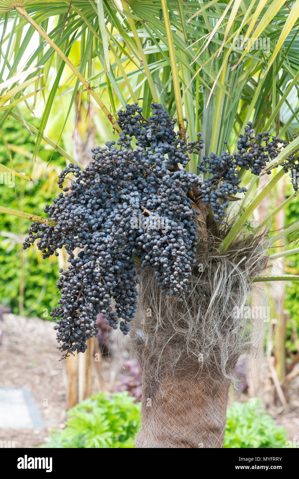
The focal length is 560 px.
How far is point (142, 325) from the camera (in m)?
1.162
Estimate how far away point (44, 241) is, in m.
0.989
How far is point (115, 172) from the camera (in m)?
0.949
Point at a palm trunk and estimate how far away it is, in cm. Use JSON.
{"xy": [184, 411], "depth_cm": 111.1}
